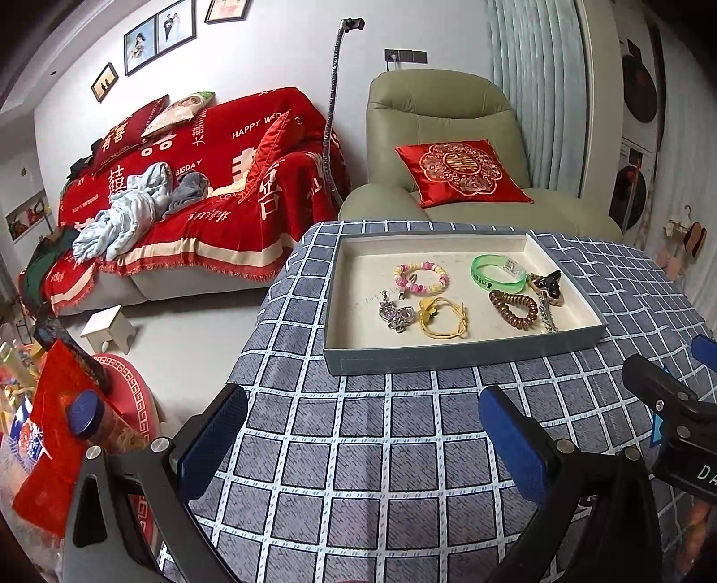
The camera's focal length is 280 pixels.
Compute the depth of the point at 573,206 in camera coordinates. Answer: 0.747 m
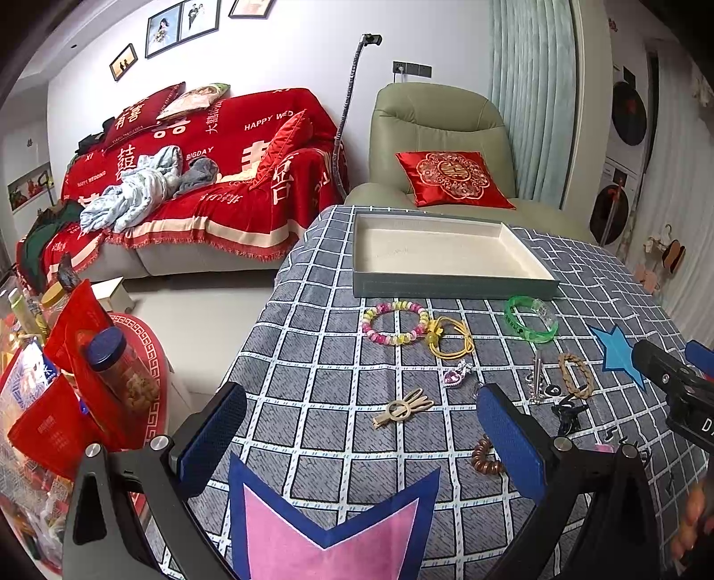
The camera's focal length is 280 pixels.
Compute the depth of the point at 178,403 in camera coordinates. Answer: 0.450 m
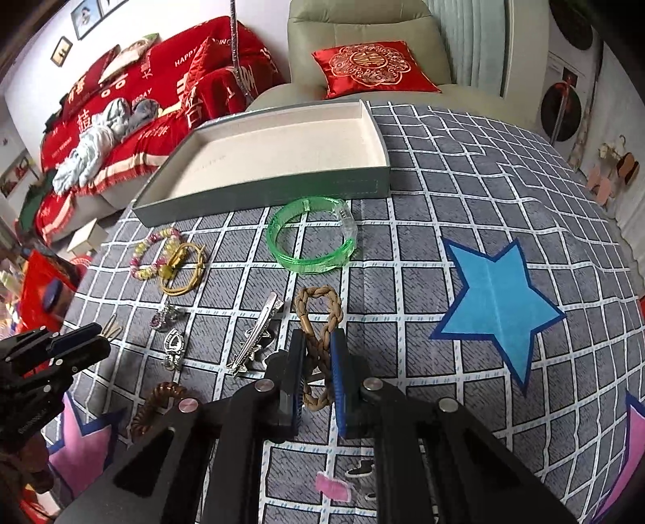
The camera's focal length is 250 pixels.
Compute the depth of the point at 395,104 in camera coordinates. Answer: 0.355 m
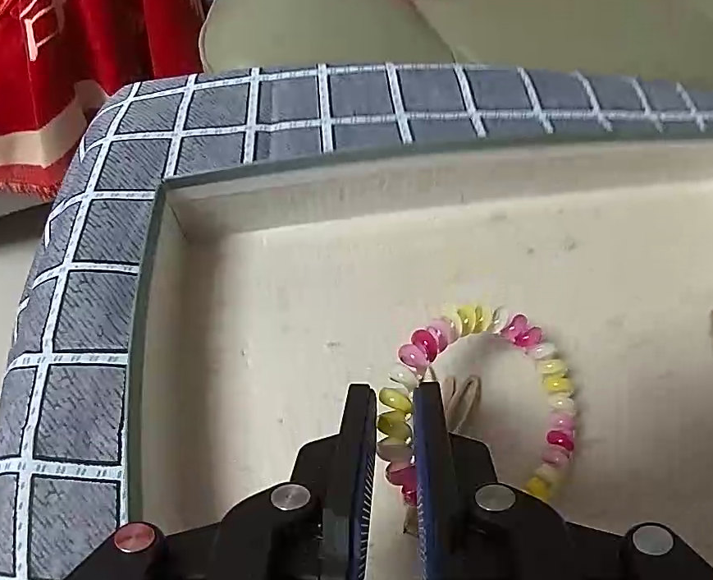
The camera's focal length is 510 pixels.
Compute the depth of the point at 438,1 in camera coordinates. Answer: 0.573 m
